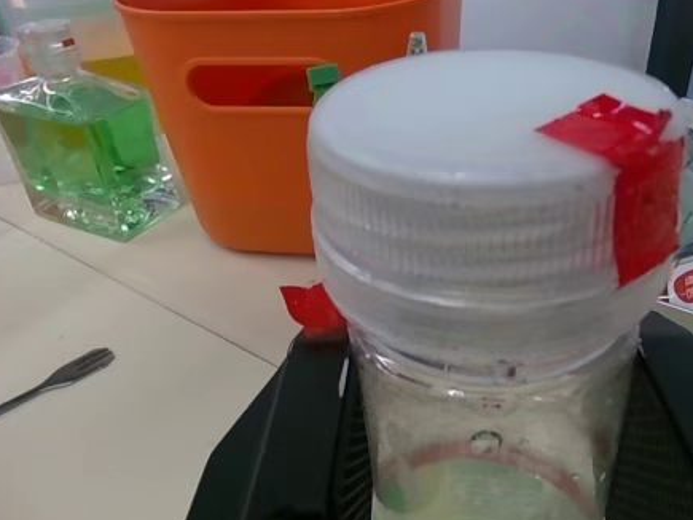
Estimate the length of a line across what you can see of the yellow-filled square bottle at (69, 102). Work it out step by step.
Physical size ≈ 13.6 cm
Opposite edges: (35, 22), (127, 238)
Size in the image = √((127 − 35)² + (238 − 22)²) = 235 px
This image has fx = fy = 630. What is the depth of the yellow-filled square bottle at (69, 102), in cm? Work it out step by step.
Depth = focal length × physical size / size in the image = 630 × 13.6 / 235 = 36.5 cm
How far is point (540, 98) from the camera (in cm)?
6.6
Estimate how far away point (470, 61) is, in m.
0.077
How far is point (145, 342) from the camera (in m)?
0.330
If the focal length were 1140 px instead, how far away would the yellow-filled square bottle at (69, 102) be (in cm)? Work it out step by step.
Depth = focal length × physical size / size in the image = 1140 × 13.6 / 235 = 66.0 cm
